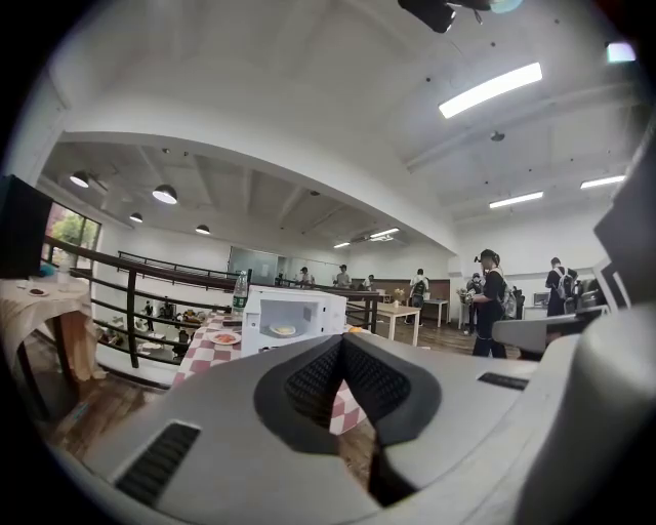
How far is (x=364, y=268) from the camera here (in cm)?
557.5

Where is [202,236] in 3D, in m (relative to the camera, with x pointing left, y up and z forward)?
(4.220, 0.651, 3.903)

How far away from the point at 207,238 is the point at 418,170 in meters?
5.96

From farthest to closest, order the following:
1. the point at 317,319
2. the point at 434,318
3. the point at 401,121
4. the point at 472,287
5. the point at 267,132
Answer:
the point at 434,318, the point at 472,287, the point at 401,121, the point at 267,132, the point at 317,319

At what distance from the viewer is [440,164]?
7.700 feet

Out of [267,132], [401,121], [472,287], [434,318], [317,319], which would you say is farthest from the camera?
[434,318]

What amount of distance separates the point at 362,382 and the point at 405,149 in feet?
10.56

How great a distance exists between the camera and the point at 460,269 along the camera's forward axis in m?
3.86

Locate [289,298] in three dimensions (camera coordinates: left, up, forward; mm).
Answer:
(211, -185, 650)

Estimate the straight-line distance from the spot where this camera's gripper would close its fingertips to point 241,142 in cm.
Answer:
183.3

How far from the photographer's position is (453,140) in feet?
5.57

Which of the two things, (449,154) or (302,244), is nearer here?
(449,154)

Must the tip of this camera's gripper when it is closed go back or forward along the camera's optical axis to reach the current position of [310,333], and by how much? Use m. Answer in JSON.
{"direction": "forward", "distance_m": 0.626}

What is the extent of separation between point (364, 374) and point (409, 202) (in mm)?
2952

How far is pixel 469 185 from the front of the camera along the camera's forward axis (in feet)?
8.55

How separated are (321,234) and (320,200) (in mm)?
1859

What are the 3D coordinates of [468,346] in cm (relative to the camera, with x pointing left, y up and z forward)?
(-269.4, -182.9, 232.1)

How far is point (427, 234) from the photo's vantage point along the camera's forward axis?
2.80 meters

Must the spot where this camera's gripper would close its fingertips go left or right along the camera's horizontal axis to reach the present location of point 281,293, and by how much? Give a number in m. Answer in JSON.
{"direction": "left", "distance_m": 0.249}

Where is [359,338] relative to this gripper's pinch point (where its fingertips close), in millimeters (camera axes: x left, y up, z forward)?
(-7, -1, -15)

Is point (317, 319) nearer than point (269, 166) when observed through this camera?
Yes

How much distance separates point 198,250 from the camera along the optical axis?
383.2 centimetres

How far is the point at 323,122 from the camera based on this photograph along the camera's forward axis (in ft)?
5.41

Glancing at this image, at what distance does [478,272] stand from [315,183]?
4.86m

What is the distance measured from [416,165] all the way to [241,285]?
321.3cm

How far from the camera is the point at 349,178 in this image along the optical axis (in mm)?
1834

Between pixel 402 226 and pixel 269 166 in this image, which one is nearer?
pixel 269 166
